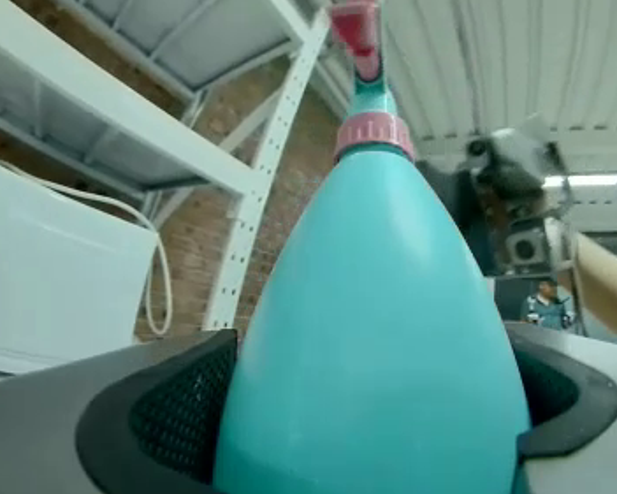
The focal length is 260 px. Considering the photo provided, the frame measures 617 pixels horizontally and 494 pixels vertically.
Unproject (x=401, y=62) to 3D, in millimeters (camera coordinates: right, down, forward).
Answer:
(647, -1335, 1553)

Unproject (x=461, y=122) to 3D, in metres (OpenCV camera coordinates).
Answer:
(1.372, -1.109, 1.972)

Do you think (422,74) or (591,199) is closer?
(422,74)

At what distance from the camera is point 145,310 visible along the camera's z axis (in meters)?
1.00

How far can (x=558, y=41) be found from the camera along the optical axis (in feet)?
2.90

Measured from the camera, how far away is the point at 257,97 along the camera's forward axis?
1284 mm

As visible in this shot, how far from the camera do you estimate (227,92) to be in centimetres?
114.9

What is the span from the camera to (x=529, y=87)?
1.31 meters

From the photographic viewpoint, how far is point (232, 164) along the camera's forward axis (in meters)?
0.46

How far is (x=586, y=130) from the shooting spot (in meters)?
1.44

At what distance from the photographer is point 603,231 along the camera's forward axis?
2.47 metres

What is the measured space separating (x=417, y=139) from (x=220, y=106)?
6.685 ft

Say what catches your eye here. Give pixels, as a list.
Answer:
- bottle [371, 398]

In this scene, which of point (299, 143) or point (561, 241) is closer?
point (561, 241)

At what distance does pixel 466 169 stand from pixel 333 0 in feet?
5.74

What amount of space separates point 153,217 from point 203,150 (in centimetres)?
51.7

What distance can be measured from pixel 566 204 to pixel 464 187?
8.7 centimetres
